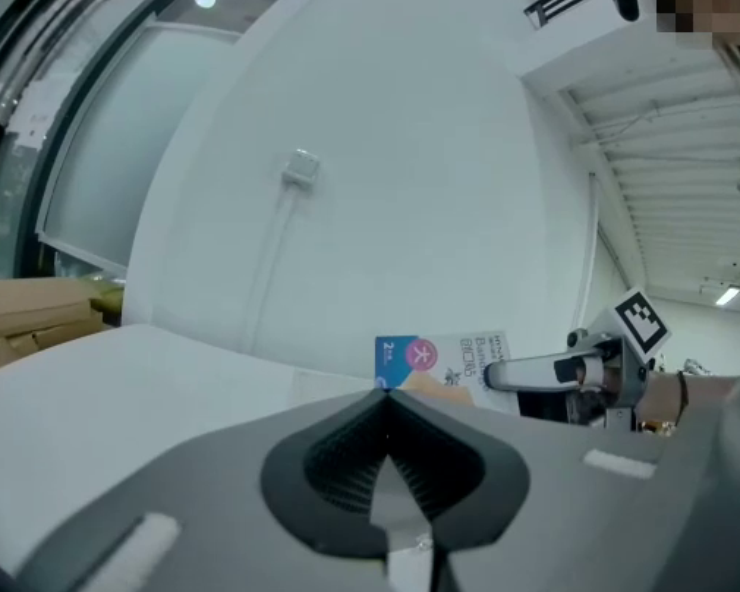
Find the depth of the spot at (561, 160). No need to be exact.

99 cm

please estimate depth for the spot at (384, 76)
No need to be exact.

56 cm

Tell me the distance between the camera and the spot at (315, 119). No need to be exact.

53 cm

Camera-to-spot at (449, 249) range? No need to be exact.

75 cm

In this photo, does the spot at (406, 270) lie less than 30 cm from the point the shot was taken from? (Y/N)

N

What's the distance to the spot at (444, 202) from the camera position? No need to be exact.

71 cm

